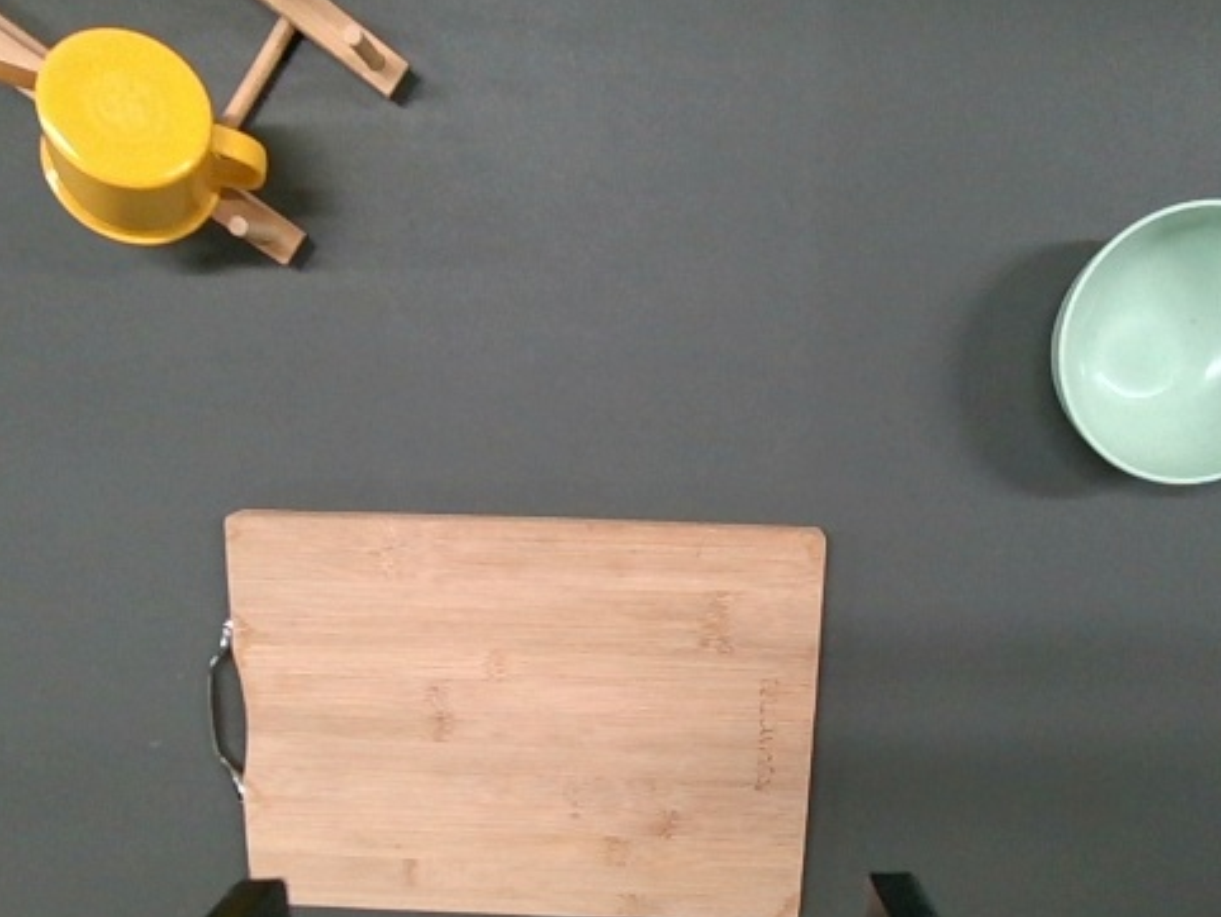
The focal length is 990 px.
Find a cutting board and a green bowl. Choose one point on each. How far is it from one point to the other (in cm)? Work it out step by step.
Cutting board: at (515, 715), depth ≈ 55.9 cm
Green bowl: at (1196, 335), depth ≈ 51.2 cm
Offset across the image ≈ 41.8 cm
Depth offset = 55.9 − 51.2 = 4.7 cm
Total distance = √(offset across the image² + depth offset²) = √(41.8² + 4.7²) = 42.1 cm
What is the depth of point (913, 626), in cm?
55.8
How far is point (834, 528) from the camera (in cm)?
54.7
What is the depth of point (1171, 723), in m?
0.568
